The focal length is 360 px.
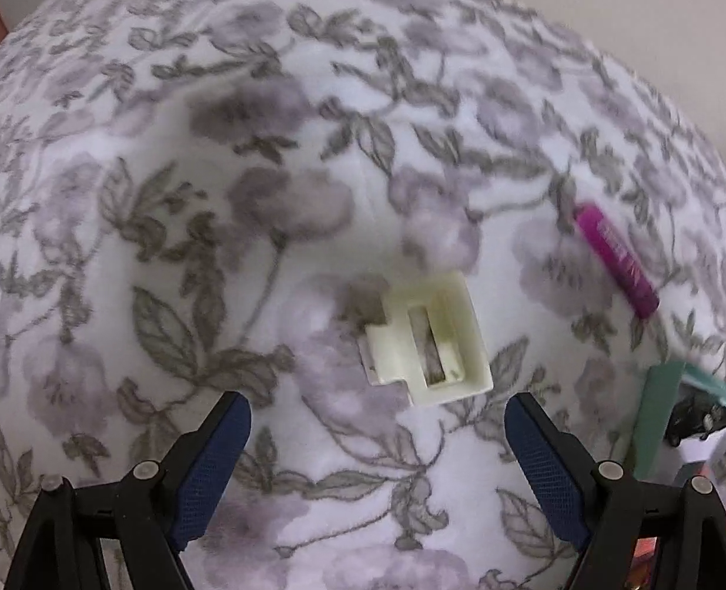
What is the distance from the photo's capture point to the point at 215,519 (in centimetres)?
13.8

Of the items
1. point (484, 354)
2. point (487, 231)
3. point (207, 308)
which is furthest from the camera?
point (487, 231)

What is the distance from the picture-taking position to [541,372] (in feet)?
0.553

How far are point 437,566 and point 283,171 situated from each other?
0.724 feet

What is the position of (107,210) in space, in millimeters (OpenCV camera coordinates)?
(-150, -50, 169)

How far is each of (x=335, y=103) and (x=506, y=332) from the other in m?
0.163

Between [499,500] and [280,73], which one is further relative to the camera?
[280,73]

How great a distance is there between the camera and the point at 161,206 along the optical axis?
17.2 centimetres

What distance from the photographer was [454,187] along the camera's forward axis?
188mm

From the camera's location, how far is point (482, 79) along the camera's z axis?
0.213 m

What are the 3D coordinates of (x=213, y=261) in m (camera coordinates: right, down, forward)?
(-0.074, -0.017, 0.168)

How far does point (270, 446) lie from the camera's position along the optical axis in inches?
5.90

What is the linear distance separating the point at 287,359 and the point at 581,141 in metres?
0.242

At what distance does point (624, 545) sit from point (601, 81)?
353mm

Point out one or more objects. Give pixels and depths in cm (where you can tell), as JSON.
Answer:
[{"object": "magenta stick", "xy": [618, 261], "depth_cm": 17.9}, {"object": "cream plastic clip", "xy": [427, 346]}]

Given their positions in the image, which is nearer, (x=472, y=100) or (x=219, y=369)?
(x=219, y=369)

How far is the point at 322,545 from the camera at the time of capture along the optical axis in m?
0.140

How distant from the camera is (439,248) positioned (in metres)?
0.179
